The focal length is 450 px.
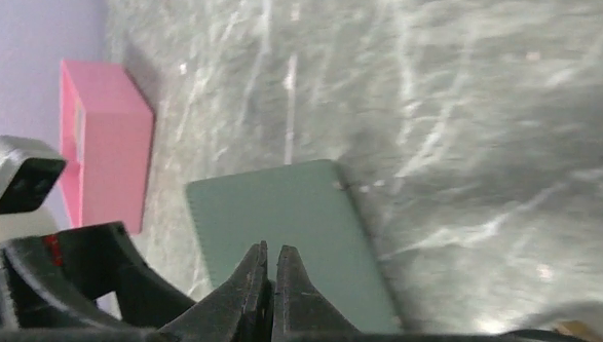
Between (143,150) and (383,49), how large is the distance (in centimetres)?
35.8

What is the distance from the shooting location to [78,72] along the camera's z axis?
0.519 metres

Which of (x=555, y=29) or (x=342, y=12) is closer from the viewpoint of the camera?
(x=555, y=29)

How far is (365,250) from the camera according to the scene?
21.6 centimetres

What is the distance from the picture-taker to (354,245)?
0.215 m

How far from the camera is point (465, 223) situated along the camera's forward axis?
0.591 feet

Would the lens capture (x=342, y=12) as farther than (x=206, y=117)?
No

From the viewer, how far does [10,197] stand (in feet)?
0.835

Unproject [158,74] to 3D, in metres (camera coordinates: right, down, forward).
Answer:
(-0.150, -0.101, 0.471)

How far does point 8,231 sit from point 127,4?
387mm

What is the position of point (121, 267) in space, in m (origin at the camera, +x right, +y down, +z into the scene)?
(-0.126, 0.068, 0.304)

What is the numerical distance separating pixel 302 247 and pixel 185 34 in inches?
10.96

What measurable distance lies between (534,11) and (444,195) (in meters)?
0.075

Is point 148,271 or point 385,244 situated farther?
point 148,271

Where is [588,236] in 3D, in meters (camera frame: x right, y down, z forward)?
(0.092, 0.021, 0.144)

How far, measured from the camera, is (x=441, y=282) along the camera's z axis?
0.190 meters

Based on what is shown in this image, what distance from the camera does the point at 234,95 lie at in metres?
0.337

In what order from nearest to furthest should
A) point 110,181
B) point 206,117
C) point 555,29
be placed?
point 555,29 → point 206,117 → point 110,181

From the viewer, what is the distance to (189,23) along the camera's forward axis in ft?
1.310

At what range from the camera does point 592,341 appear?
14.0 centimetres

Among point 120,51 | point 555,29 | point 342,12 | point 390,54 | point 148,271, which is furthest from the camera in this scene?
point 120,51

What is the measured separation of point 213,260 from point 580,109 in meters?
0.150

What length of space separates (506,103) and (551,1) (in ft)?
0.115
